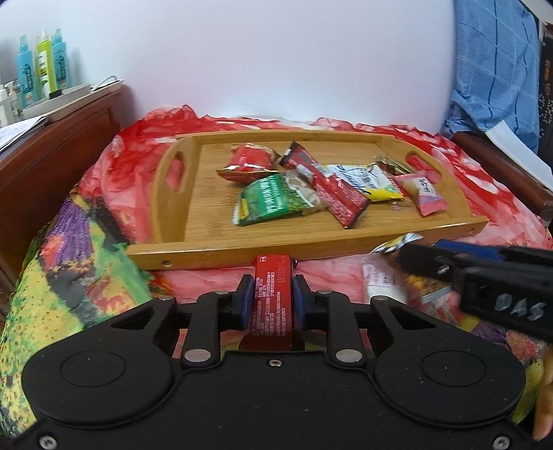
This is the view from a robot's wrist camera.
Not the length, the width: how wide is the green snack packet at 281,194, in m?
0.041 m.

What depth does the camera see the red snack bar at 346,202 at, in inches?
9.4 in.

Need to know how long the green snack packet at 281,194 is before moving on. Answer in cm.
7.8 cm.

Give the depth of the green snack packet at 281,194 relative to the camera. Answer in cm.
23.5 cm.

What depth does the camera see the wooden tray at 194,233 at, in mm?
224 mm.

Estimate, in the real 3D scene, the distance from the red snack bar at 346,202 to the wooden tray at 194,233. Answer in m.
0.144 m.

